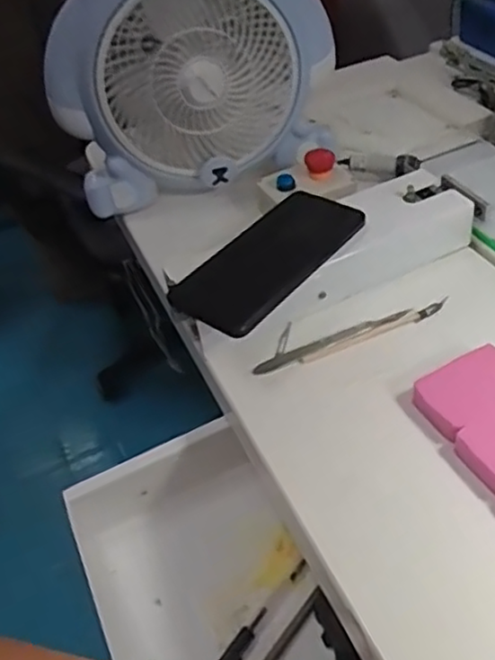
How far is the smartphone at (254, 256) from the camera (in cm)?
52.8
